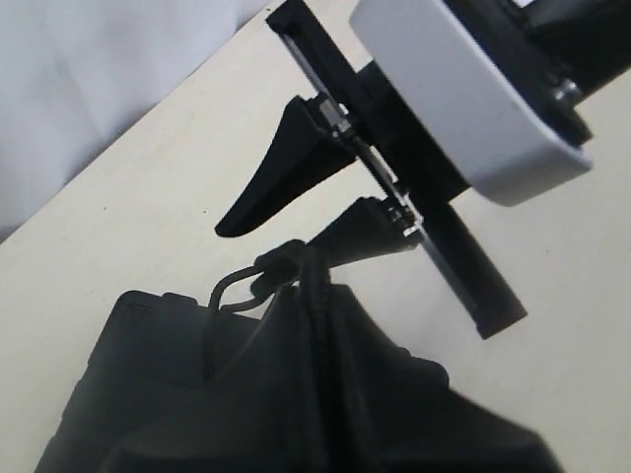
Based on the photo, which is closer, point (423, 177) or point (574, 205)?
point (423, 177)

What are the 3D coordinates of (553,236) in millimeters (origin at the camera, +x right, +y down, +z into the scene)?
(249, 23, 507)

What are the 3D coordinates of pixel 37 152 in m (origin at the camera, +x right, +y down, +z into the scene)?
(-0.266, -0.060, 0.473)

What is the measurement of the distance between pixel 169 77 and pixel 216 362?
37.3 cm

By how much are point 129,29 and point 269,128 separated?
0.583 ft

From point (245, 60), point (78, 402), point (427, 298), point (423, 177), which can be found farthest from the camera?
point (245, 60)

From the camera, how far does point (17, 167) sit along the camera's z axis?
1.510 feet

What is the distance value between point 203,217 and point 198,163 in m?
0.07

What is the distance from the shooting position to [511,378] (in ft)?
1.40

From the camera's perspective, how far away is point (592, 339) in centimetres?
44.9

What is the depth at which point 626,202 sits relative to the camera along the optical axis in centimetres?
53.3

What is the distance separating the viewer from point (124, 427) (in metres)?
0.34

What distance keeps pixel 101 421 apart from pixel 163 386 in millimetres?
45

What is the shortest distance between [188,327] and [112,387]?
0.07m

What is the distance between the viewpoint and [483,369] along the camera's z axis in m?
0.43

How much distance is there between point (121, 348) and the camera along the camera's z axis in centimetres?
36.7

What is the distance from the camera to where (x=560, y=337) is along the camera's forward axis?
449 millimetres

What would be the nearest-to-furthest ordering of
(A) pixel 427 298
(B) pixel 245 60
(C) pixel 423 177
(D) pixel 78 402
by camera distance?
(C) pixel 423 177, (D) pixel 78 402, (A) pixel 427 298, (B) pixel 245 60

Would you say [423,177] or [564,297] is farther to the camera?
[564,297]

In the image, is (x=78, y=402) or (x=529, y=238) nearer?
(x=78, y=402)

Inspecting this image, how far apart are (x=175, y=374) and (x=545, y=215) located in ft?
1.32

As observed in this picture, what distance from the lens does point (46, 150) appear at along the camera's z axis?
0.48 m

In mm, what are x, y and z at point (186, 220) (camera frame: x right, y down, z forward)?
(-131, 6, 501)
